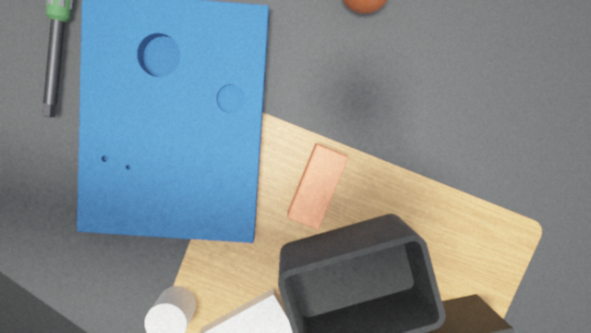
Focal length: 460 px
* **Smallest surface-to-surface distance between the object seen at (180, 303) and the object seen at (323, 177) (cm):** 10.6
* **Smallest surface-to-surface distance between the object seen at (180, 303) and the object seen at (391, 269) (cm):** 7.9
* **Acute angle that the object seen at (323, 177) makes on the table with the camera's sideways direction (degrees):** 68
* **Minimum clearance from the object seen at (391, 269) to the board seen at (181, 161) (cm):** 2.4
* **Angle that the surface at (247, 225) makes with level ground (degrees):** 0
